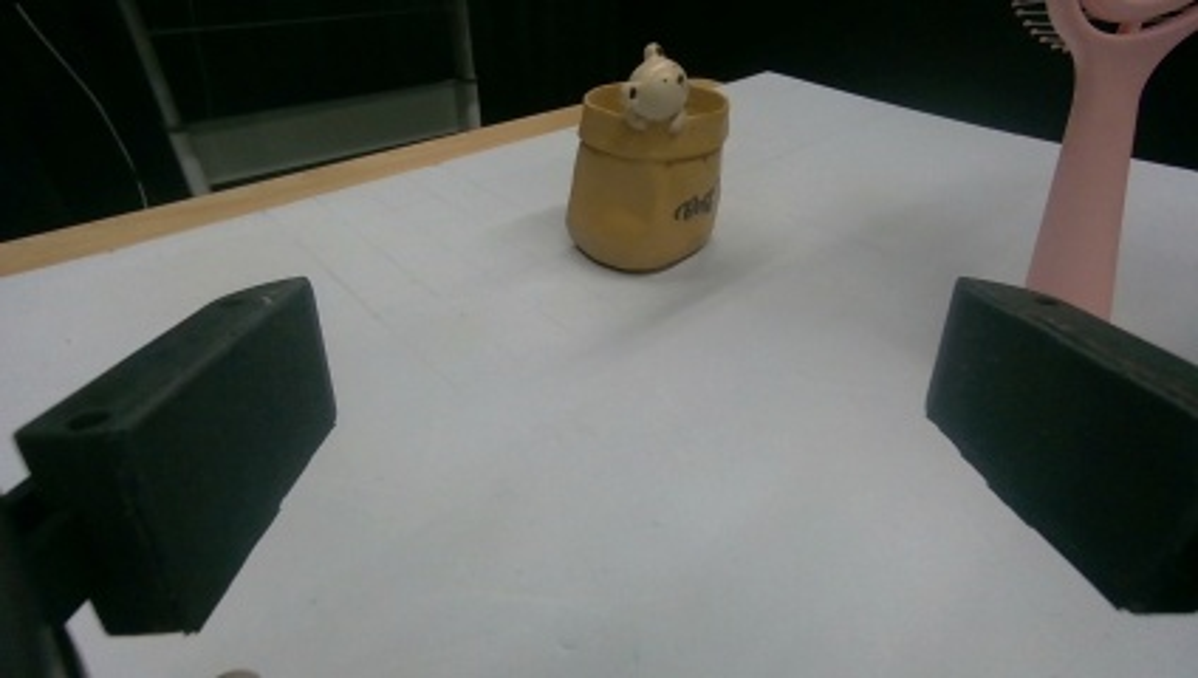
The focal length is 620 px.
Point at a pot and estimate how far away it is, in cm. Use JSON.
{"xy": [648, 176], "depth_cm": 29.1}
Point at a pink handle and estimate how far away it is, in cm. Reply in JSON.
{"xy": [1086, 182], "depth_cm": 22.6}
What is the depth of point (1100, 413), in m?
0.07
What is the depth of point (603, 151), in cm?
29.4
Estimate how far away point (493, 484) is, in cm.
20.7
